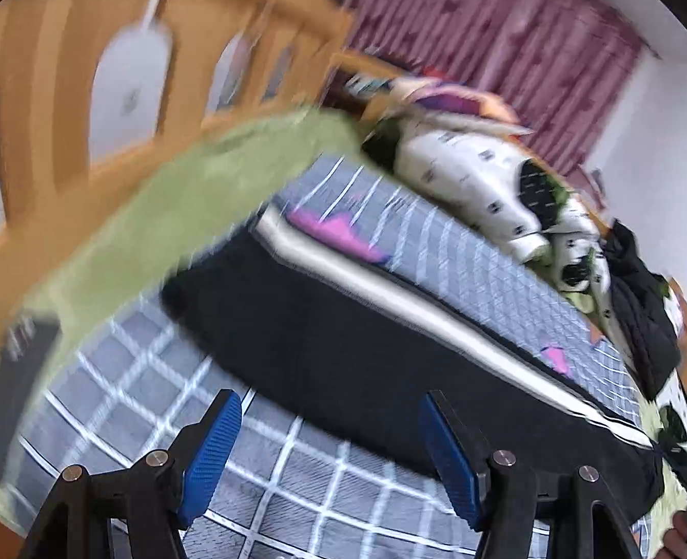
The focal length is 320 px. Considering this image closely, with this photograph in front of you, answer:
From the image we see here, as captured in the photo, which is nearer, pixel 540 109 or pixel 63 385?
pixel 63 385

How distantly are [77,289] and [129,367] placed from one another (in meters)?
0.094

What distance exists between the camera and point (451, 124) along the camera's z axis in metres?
0.648

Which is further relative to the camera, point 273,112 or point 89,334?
point 273,112

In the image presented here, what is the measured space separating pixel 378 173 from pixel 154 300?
2.061 feet

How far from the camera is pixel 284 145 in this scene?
0.617 meters

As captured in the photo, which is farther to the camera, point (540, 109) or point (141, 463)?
point (540, 109)

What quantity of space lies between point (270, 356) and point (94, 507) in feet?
0.671

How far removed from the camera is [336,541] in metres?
0.158

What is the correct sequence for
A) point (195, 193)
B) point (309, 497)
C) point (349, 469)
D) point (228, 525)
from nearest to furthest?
point (228, 525), point (309, 497), point (349, 469), point (195, 193)

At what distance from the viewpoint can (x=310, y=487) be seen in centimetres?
18.4

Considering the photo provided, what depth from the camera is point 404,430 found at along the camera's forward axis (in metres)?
0.249

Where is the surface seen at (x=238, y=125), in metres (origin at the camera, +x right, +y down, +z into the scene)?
(-0.208, -0.322, 0.570)

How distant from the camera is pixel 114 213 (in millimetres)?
298

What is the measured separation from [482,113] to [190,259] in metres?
0.722

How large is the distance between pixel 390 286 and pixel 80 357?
0.333 meters

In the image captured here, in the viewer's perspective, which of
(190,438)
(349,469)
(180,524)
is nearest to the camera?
(180,524)

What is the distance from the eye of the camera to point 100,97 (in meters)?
0.218

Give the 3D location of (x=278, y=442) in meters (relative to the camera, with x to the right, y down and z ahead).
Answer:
(-0.046, 0.115, 0.201)

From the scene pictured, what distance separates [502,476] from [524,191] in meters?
0.734

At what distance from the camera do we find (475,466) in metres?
0.066

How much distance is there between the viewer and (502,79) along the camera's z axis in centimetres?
175.2

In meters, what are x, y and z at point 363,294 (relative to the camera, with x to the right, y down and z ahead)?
(0.023, 0.016, 0.357)
